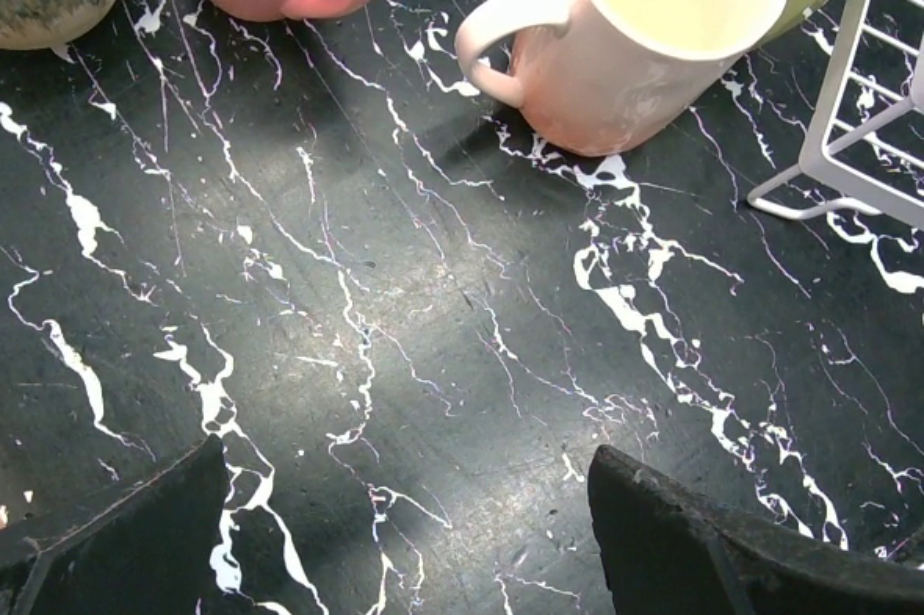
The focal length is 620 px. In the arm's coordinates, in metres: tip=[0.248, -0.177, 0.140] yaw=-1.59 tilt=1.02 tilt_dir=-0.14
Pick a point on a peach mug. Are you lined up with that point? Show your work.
Peach mug: pixel (605, 71)
Where the gripper would land if it went straight down: (358, 461)
Error right in the picture ≈ 0.087 m
Error up in the picture ≈ 0.149 m
Picture right, in the arm's axes = (cos(yaw), sin(yaw)) = (cos(-1.59), sin(-1.59)) = (-0.019, -1.000)
Picture up, in the arm's axes = (-sin(yaw), cos(yaw)) = (1.000, -0.019)
Move = error right × picture right + error up × picture up = 0.087 × (-0.019, -1.000) + 0.149 × (1.000, -0.019) = (0.147, -0.090) m
New position = tip + move = (0.248, -0.177) + (0.147, -0.090) = (0.395, -0.267) m
Length of the move = √(0.147² + (-0.090)²) = 0.172 m
Lined up (within 0.02 m)? 0.172 ≥ 0.02, so no
